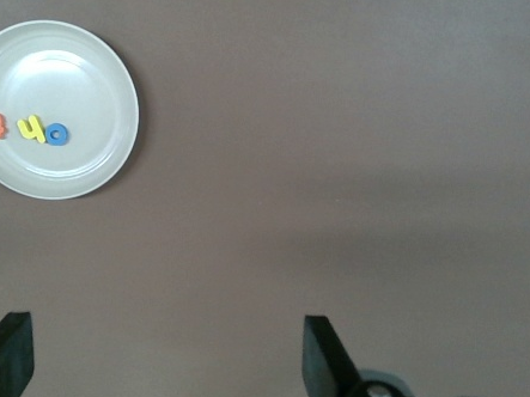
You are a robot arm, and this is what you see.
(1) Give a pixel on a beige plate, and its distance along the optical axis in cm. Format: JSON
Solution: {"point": [58, 61], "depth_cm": 52.1}
